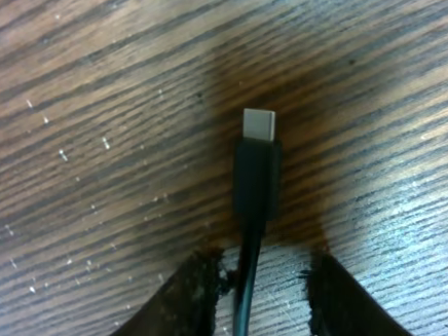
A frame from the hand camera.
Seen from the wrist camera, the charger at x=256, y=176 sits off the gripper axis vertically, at 3.0 cm up.
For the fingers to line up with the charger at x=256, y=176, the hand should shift 0.3 cm to the left.
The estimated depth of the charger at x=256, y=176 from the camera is 8.4 cm.
